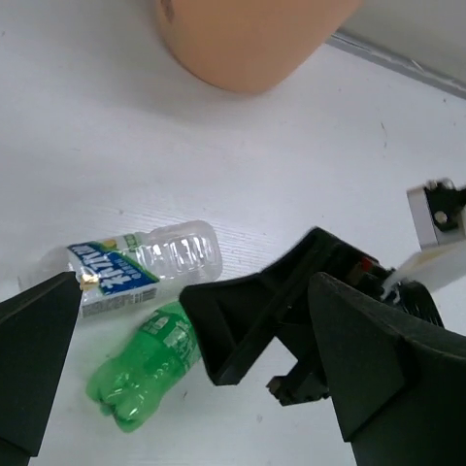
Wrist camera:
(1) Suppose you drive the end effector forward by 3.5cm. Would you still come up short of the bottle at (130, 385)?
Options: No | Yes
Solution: No
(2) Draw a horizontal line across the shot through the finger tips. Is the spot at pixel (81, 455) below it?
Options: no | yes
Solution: yes
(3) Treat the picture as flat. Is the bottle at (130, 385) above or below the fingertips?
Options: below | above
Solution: below
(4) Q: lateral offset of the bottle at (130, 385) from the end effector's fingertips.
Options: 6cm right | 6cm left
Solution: 6cm left
